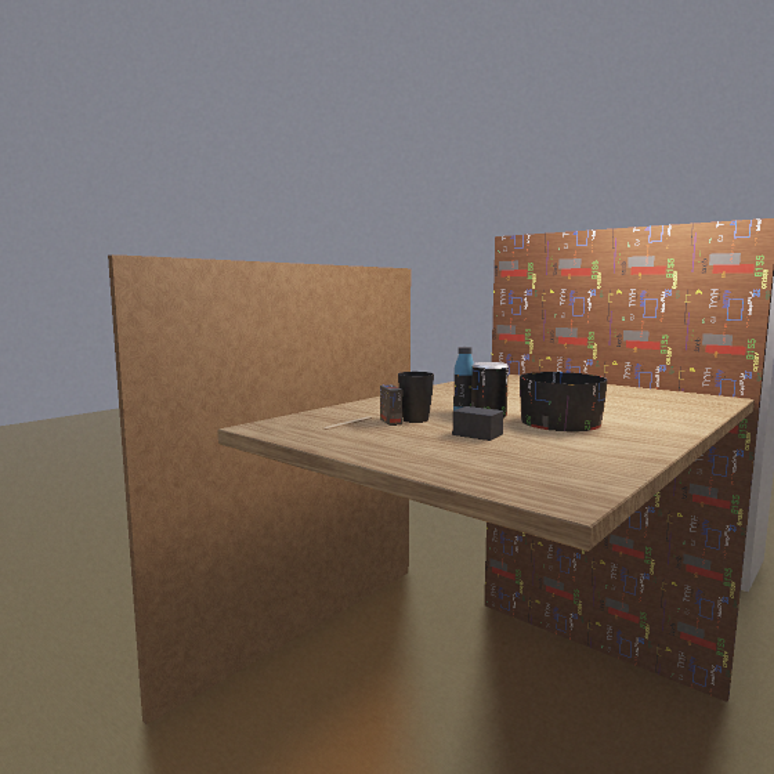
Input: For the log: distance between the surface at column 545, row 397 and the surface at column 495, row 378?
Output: 117 millimeters.
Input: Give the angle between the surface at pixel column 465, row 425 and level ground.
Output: 90°.
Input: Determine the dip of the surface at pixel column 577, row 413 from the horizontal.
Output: 85°.
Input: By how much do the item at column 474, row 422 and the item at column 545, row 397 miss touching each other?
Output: 90 millimeters.
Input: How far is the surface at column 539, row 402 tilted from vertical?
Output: 4°.
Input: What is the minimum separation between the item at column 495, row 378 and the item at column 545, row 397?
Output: 26 millimeters.
